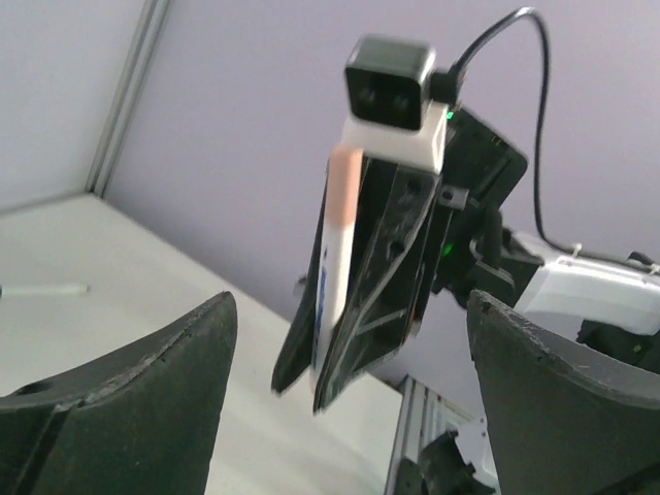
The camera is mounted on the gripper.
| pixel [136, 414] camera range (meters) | 0.083 |
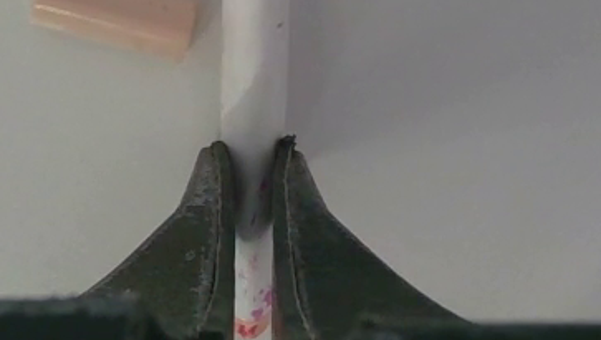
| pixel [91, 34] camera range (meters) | 0.137 |
